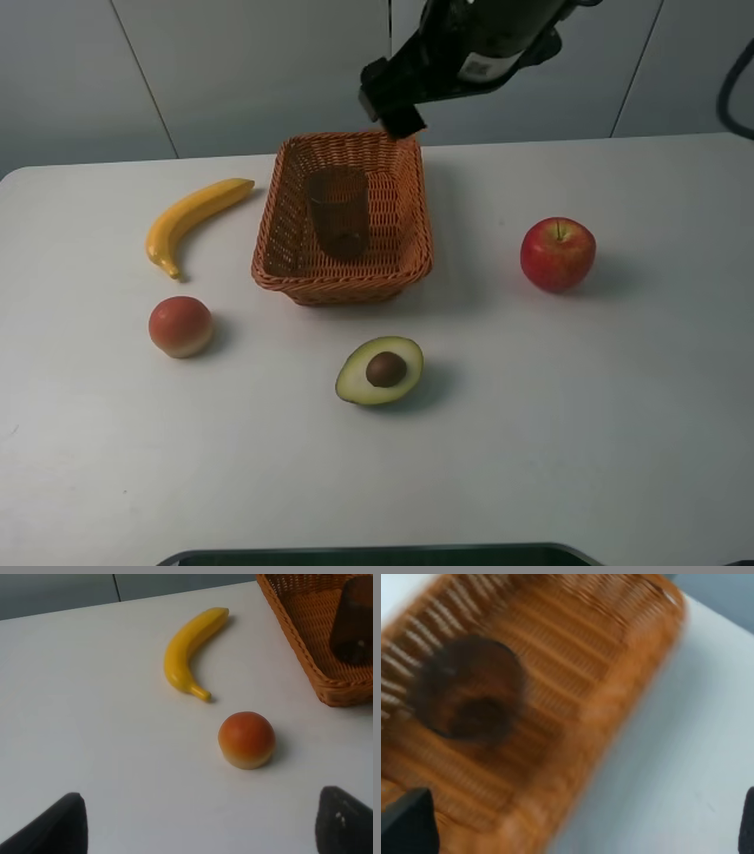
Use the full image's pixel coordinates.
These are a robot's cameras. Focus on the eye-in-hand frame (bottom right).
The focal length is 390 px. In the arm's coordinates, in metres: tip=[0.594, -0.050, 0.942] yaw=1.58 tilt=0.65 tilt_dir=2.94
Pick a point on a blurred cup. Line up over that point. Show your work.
Blurred cup: pixel (469, 698)
Going straight down, the gripper lands at: (540, 798)
Offset right in the picture ≈ -0.058 m
Offset up in the picture ≈ 0.084 m
Picture right, in the arm's axes = (cos(yaw), sin(yaw)) = (cos(1.58), sin(1.58)) = (-0.009, 1.000)
Picture up, in the arm's axes = (-sin(yaw), cos(yaw)) = (-1.000, -0.009)
Move = offset right · picture right + offset up · picture up = -0.058 · (-0.009, 1.000) + 0.084 · (-1.000, -0.009) = (-0.083, -0.059) m
Target = tip + move = (0.594, -0.050) + (-0.083, -0.059) = (0.511, -0.109) m
Length of the move = √((-0.083)² + (-0.059)²) = 0.102 m
Lined up already (within 0.02 m)? 0.102 ≥ 0.02, so no
